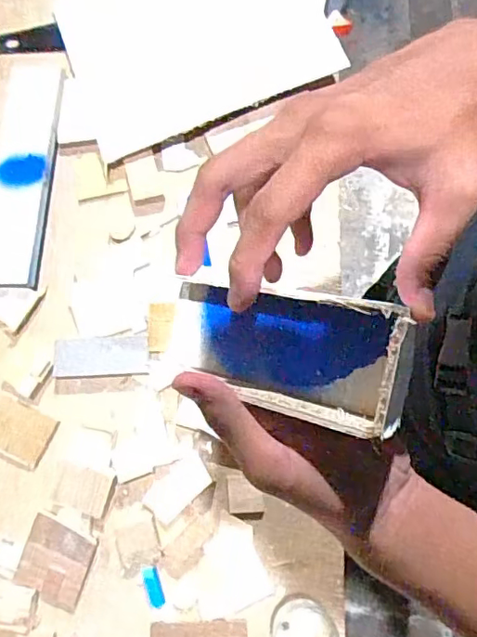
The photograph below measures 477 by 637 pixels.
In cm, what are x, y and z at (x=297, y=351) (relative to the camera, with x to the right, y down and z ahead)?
(3.0, 1.7, 27.5)

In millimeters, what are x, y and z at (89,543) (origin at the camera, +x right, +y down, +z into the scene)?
(-175, 265, 624)

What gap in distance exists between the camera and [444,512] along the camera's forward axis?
0.954 feet

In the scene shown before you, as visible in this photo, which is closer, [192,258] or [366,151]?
[366,151]

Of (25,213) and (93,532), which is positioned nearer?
(93,532)

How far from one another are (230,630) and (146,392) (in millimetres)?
288

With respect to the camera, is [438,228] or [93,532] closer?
[438,228]

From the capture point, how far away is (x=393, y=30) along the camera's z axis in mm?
1605

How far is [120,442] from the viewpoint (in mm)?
642

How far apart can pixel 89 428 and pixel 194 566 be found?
0.204 metres

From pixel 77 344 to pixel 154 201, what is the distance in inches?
8.32

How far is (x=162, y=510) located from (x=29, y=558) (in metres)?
0.166

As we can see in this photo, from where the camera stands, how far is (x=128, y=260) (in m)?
0.687

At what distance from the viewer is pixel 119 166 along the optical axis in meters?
0.712

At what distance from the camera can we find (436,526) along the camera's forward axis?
28.1cm

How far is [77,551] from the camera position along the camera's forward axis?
62.3cm

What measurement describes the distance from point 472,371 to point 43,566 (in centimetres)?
52.8

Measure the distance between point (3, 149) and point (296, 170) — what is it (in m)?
0.619

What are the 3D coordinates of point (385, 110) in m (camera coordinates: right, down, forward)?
(0.065, -0.091, 0.238)

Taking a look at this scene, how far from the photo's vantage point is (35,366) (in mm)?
655

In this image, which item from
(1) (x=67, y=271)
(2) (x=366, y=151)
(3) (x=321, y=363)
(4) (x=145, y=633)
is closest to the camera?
(2) (x=366, y=151)

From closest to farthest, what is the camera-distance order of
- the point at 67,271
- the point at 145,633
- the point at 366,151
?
1. the point at 366,151
2. the point at 145,633
3. the point at 67,271

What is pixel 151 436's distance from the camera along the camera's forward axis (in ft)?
2.129
